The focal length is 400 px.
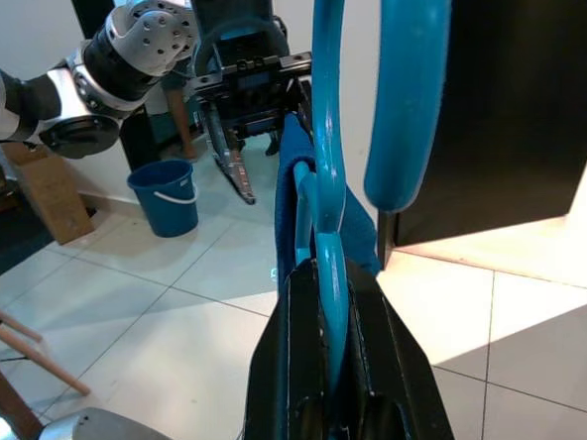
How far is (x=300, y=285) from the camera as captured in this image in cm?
8.1

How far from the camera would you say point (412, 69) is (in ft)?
0.202

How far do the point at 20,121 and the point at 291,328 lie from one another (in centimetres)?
36.7

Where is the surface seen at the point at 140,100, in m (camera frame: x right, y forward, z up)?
(-0.145, 0.376, 0.113)

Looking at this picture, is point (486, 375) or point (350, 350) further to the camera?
point (486, 375)

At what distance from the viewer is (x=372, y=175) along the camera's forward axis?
7.2cm

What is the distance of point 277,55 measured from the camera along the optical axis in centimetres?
24.3

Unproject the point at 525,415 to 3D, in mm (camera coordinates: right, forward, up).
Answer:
(554, 952, -468)

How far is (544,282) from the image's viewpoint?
1.164 m

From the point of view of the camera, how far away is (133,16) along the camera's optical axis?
30.4 cm

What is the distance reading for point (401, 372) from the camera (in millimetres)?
67

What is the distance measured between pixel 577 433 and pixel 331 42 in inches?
46.57

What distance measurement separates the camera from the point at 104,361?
1.105m

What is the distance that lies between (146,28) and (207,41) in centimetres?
10.0

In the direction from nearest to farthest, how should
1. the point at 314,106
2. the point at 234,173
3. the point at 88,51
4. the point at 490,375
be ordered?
1. the point at 314,106
2. the point at 234,173
3. the point at 88,51
4. the point at 490,375

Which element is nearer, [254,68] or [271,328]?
[271,328]
